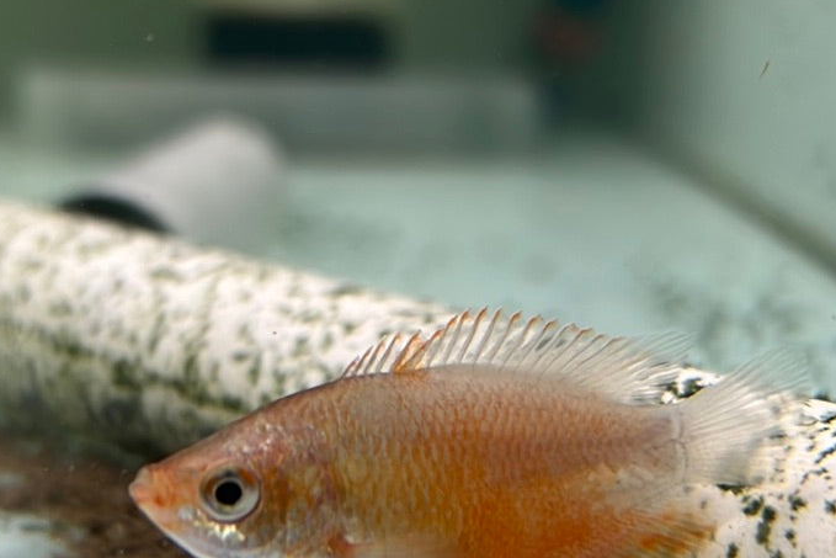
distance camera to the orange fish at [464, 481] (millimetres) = 153
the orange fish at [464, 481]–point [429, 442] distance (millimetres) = 4
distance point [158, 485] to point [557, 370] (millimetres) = 33
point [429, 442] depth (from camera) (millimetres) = 153
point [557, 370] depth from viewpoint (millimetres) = 158
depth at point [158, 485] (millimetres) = 148
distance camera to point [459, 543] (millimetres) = 152
